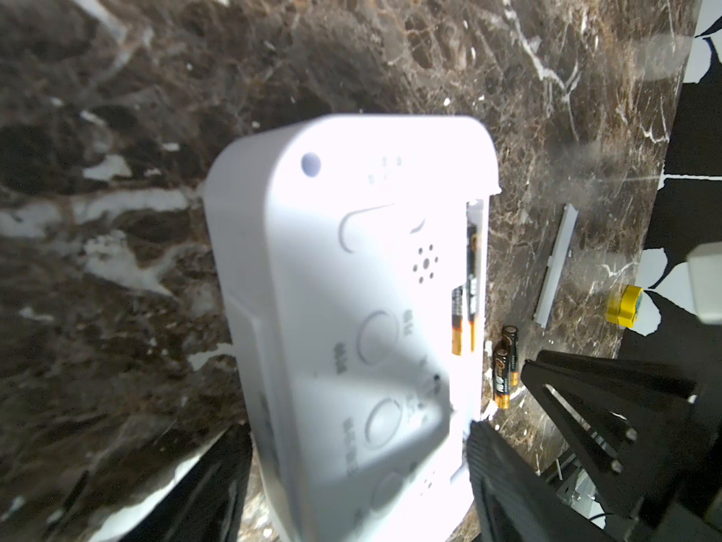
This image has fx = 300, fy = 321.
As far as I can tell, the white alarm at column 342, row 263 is 61 mm from the camera.
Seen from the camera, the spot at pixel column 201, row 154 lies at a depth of 82 mm.
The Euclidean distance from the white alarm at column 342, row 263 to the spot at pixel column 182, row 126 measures 58 mm.
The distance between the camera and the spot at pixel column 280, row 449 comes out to 69 mm.
